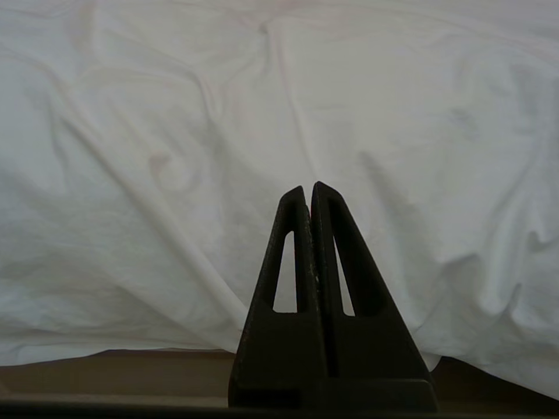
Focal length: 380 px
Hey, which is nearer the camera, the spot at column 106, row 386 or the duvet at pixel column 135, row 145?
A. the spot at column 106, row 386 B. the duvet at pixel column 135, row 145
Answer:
B
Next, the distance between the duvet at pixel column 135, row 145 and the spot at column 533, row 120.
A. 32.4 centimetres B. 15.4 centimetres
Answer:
A
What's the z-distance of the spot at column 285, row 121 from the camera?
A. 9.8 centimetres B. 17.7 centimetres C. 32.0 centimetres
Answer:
C
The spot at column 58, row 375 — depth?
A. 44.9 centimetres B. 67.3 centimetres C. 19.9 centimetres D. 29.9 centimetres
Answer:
B
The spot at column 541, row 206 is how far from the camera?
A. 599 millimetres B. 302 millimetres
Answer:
B
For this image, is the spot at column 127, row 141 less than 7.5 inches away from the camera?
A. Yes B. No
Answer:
B
